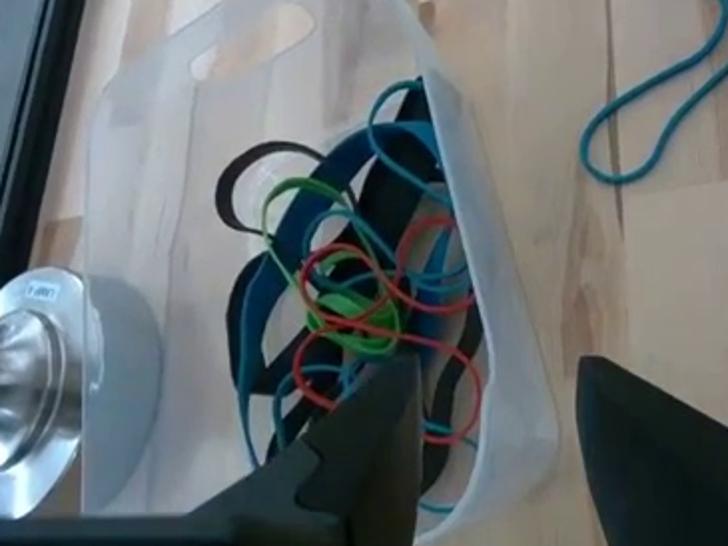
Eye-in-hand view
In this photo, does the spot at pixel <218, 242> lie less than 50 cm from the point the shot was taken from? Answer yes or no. Yes.
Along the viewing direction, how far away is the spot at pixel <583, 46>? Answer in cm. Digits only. 24.3
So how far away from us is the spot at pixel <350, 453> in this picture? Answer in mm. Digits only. 71
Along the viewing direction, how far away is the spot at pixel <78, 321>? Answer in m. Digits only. 0.327
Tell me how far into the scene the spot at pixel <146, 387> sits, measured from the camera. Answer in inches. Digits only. 12.8
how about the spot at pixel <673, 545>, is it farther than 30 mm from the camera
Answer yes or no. Yes.
